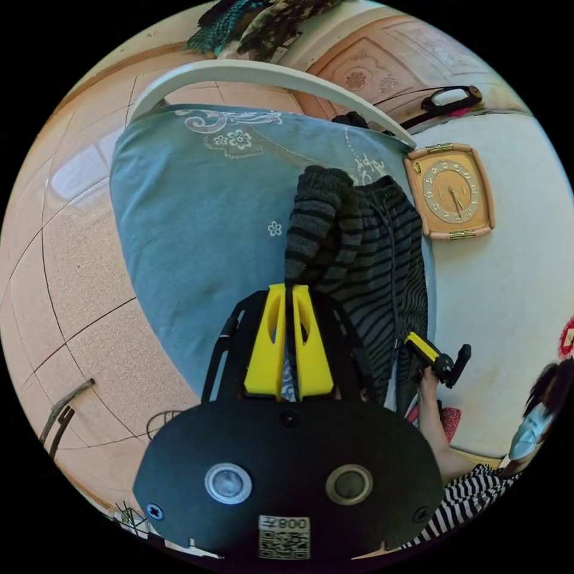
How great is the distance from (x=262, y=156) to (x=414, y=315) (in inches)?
24.95

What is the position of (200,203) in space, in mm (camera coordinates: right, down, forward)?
(-110, -108, 172)

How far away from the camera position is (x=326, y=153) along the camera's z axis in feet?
0.895

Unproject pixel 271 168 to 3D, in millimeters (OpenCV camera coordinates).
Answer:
(-29, -189, 217)

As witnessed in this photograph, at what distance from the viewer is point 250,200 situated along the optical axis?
8.15 inches

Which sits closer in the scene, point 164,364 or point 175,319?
point 175,319

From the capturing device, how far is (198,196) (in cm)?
17.0

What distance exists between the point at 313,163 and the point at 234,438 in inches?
14.59

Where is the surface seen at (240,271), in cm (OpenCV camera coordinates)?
(-6.4, -2.6, 20.9)

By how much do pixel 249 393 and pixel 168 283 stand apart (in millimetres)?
168

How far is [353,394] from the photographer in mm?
59

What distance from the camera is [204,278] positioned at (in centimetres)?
18.6

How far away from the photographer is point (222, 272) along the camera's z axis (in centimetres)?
19.7

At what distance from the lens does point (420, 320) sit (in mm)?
536

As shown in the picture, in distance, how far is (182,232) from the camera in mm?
166

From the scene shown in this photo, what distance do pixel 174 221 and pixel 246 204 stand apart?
0.096 m

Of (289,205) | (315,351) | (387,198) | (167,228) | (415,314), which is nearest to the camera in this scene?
(315,351)

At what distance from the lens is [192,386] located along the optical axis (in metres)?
0.187

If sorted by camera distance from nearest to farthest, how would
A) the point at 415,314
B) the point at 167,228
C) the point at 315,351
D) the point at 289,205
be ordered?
1. the point at 315,351
2. the point at 167,228
3. the point at 289,205
4. the point at 415,314

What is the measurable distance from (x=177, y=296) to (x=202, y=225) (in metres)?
0.090

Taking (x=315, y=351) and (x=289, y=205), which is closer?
(x=315, y=351)

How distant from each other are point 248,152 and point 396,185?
1.220ft

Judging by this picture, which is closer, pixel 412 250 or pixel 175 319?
pixel 175 319
